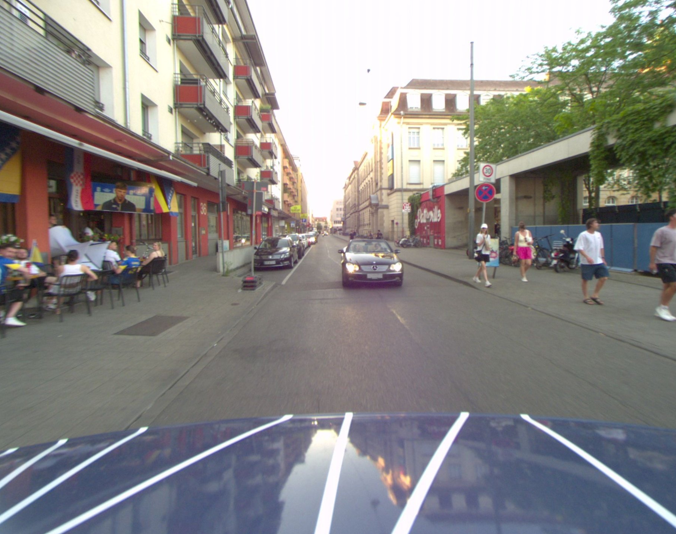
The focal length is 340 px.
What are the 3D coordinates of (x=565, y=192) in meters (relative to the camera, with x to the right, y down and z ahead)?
(11.95, -3.91, 17.28)

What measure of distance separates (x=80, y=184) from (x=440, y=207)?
23751 mm

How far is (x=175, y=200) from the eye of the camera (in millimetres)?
14297

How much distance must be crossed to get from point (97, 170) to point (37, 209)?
242 cm

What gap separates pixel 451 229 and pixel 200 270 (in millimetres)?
19034

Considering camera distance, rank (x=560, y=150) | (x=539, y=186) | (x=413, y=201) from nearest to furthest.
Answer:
1. (x=560, y=150)
2. (x=539, y=186)
3. (x=413, y=201)

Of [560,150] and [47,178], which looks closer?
[47,178]

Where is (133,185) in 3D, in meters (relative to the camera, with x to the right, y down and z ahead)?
(-6.43, -2.58, 10.87)

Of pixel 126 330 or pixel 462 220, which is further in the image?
pixel 462 220

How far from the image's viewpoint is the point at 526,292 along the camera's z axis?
29.9 ft

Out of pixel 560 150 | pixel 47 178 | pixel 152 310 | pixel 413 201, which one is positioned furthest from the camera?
pixel 413 201

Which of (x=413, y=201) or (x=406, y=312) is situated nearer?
(x=406, y=312)

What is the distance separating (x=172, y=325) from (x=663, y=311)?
29.1 feet

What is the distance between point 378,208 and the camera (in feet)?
172

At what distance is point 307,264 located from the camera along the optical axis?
60.3 ft

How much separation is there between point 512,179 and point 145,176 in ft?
52.1

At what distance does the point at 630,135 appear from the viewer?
946 centimetres

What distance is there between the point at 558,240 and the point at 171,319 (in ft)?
45.7

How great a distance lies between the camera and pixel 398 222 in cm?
4582

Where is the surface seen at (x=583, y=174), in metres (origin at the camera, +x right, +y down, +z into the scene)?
(12.25, -4.62, 16.30)

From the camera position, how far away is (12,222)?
7.32m

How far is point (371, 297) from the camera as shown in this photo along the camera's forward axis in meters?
8.84

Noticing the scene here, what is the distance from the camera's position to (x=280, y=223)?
162 feet
